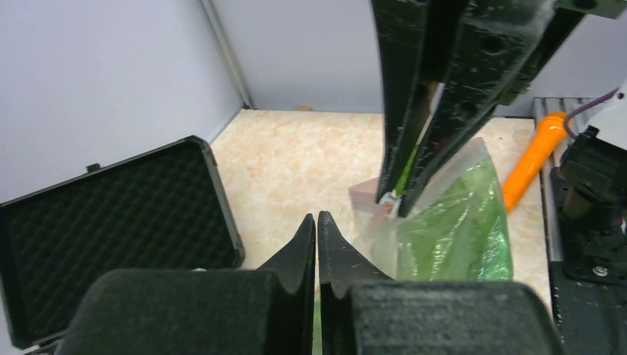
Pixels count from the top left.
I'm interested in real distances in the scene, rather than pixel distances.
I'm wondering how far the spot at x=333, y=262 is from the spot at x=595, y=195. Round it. 17 inches
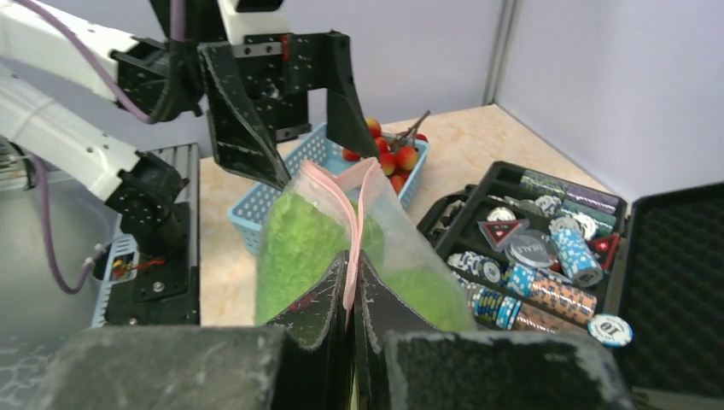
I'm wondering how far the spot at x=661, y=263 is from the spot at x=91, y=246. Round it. 32 inches
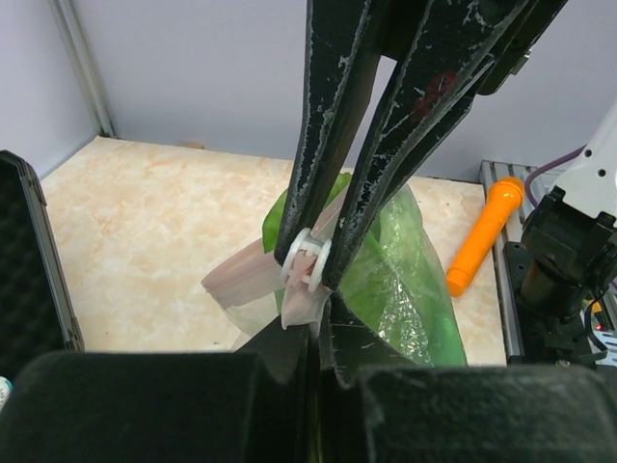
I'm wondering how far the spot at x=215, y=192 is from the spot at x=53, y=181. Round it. 11 inches
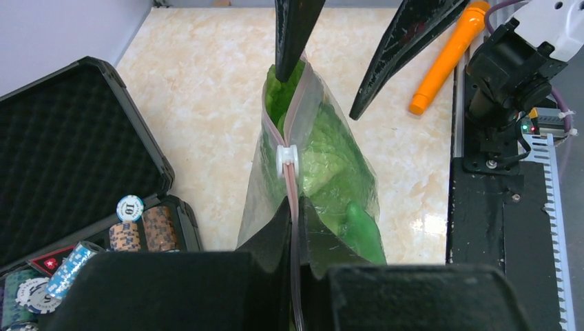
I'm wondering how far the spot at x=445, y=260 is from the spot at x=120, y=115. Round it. 19 inches
